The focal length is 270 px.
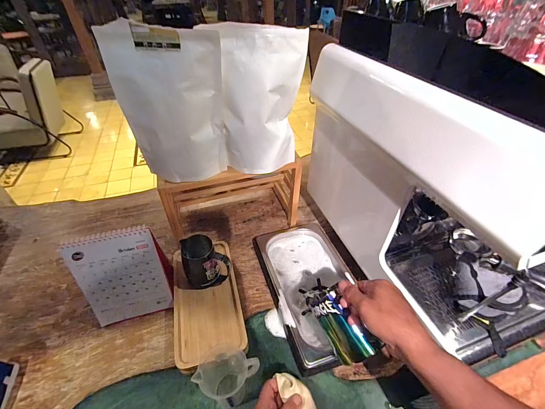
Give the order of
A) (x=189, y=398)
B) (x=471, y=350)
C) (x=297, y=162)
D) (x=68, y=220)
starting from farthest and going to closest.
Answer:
(x=68, y=220) > (x=297, y=162) > (x=189, y=398) > (x=471, y=350)

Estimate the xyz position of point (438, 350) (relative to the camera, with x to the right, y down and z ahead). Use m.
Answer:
(0.187, 0.164, 0.300)

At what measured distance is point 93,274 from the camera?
0.51m

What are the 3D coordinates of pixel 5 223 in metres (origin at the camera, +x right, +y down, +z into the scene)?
(-0.835, 0.059, 0.836)

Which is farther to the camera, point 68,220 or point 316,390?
point 68,220

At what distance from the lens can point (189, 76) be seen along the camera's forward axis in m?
0.47

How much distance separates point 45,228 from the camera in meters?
0.81

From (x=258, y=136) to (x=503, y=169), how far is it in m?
0.40

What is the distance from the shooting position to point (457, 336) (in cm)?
42.6

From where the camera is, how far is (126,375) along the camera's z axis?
51.1cm

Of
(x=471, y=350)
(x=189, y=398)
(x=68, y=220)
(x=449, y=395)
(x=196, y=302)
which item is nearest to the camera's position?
(x=449, y=395)

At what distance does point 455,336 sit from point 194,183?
1.850 ft

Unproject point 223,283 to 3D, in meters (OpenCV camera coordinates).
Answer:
(-0.110, 0.179, 0.604)

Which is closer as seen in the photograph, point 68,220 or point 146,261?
point 146,261

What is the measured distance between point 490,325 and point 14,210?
51.40 inches

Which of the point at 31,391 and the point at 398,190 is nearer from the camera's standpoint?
the point at 398,190

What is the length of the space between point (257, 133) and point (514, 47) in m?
0.40

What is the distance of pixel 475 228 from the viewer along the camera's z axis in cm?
30.2

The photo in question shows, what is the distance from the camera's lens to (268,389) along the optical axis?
17.22 inches

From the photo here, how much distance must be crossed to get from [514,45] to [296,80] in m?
0.32

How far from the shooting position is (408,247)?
23.40 inches

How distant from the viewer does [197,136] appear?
53.5cm

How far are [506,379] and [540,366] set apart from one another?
3.26 inches
